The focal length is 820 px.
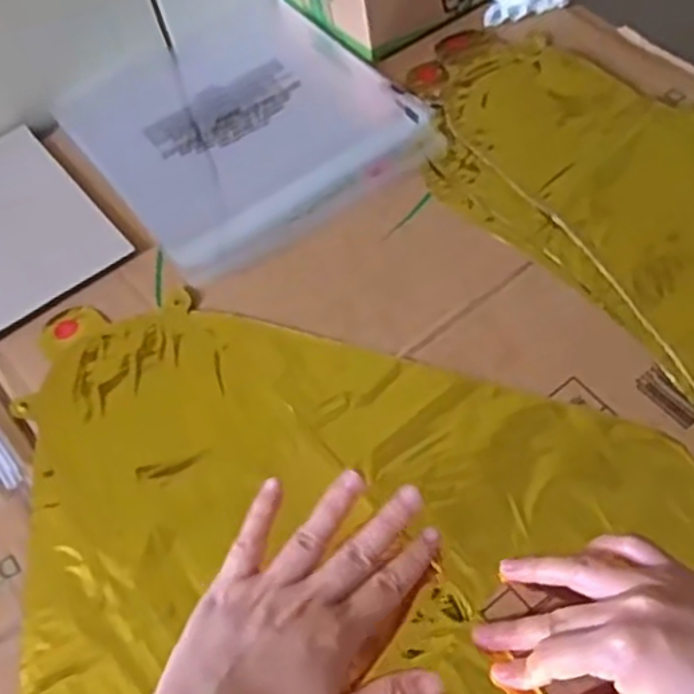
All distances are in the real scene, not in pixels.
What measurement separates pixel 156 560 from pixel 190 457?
0.062 metres

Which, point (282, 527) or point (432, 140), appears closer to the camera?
point (282, 527)

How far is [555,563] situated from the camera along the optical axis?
1.260 ft

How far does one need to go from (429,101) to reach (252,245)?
0.168 meters

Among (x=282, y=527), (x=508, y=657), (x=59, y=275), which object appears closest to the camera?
(x=508, y=657)

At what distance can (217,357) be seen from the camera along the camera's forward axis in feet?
1.664

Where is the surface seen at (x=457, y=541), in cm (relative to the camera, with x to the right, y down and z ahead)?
(5.9, 10.4, 42.4)

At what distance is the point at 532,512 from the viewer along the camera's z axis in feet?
1.392

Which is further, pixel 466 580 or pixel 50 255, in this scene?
pixel 50 255

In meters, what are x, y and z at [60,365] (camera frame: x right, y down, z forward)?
(-0.173, 0.014, 0.518)

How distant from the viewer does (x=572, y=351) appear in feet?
1.570

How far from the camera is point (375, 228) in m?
0.554

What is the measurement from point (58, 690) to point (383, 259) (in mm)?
313

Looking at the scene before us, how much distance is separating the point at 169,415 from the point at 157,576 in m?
0.098

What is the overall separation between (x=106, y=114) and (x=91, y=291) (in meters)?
0.191

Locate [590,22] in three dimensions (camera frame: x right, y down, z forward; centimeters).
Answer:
(18.5, -24.0, 64.8)

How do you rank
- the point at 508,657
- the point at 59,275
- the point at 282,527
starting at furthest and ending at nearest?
the point at 59,275
the point at 282,527
the point at 508,657

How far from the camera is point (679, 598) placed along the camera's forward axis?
1.152 feet

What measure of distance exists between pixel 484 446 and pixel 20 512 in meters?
0.261

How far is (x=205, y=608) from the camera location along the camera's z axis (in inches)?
14.84

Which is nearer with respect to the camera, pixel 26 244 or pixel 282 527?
pixel 282 527

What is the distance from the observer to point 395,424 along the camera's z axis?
46.3 centimetres

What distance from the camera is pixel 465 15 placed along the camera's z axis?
66.4cm
